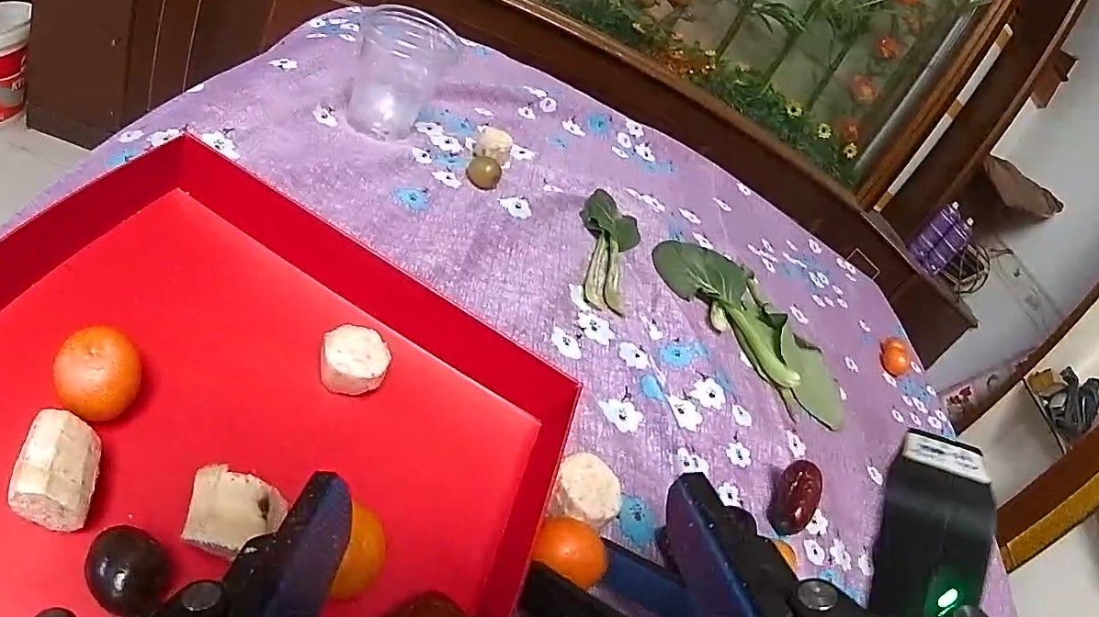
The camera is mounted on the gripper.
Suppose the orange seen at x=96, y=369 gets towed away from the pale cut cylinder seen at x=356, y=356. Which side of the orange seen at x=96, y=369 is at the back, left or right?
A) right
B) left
A)
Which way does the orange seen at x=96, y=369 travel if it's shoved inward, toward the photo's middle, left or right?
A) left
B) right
B)
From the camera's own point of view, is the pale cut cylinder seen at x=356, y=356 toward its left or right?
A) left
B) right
A)
